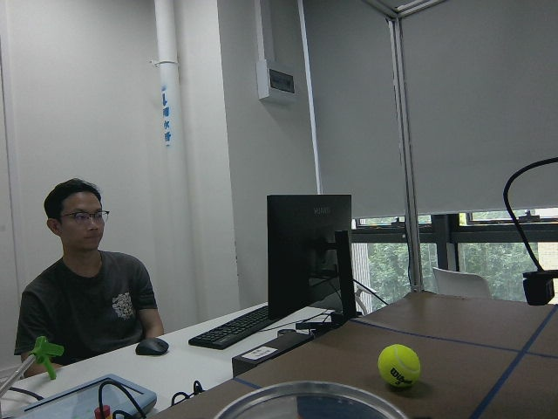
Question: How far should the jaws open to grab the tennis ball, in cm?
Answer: ~6.8 centimetres

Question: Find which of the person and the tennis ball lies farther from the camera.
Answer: the person

